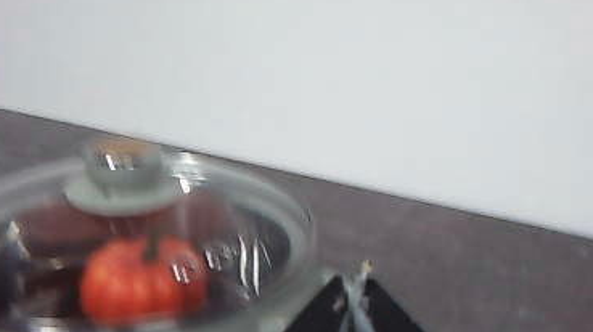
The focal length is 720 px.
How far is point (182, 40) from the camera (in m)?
0.924
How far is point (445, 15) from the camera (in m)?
0.785
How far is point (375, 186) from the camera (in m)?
0.896
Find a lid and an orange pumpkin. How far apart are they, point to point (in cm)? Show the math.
Lid: at (122, 241), depth ~ 50.7 cm
Orange pumpkin: at (151, 276), depth ~ 48.1 cm
Offset across the image ~ 3.4 cm
Depth offset = 50.7 - 48.1 = 2.6 cm
Straight-line distance = sqrt(offset across the image**2 + depth offset**2) = sqrt(3.4**2 + 2.6**2) = 4.3 cm
